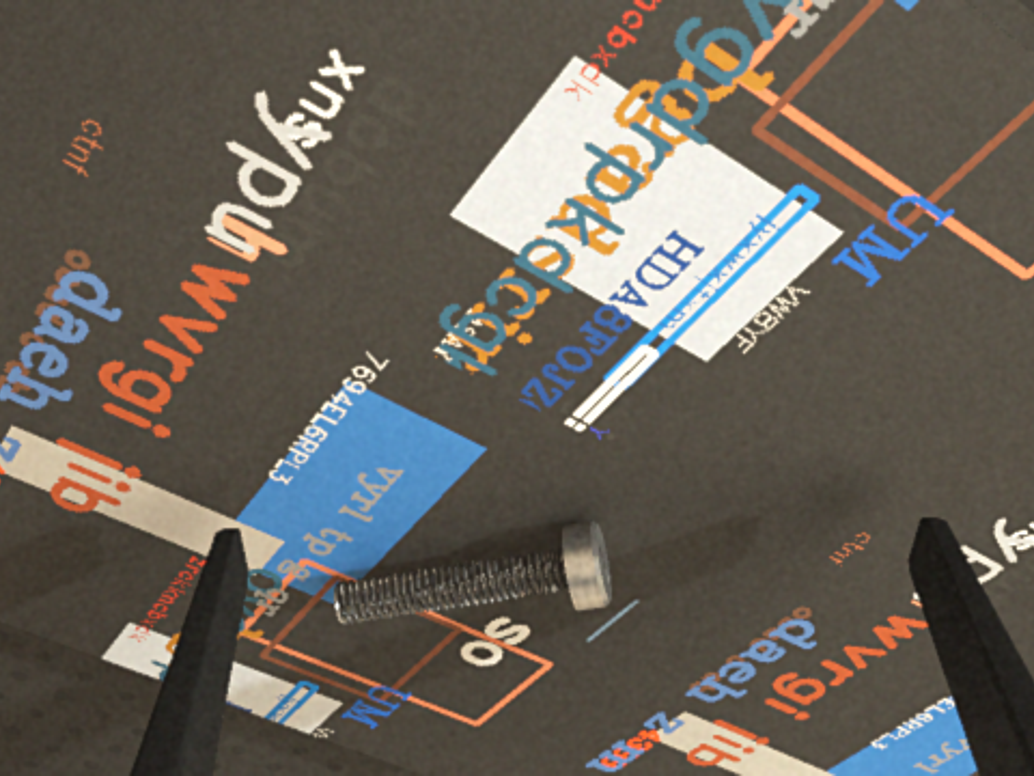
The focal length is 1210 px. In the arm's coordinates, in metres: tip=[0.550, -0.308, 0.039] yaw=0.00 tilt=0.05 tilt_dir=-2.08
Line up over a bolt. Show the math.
Bolt: pixel (487, 580)
Spot straight below the gripper: (576, 478)
Error right in the picture ≈ -0.012 m
Error up in the picture ≈ -0.012 m
Picture right, in the arm's axes = (cos(yaw), sin(yaw)) = (cos(0.00), sin(0.00)) = (1.000, 0.000)
Picture up, in the arm's axes = (-sin(yaw), cos(yaw)) = (0.000, 1.000)
Move = error right * picture right + error up * picture up = -0.012 * (1.000, 0.000) + (-0.012) * (0.000, 1.000) = (-0.012, -0.012) m
Target = tip + move = (0.550, -0.308) + (-0.012, -0.012) = (0.538, -0.320) m
Distance to move = sqrt((-0.012)^2 + (-0.012)^2) = 0.017 m
Already lined up (within 0.02 m)? 0.017 < 0.02, so yes
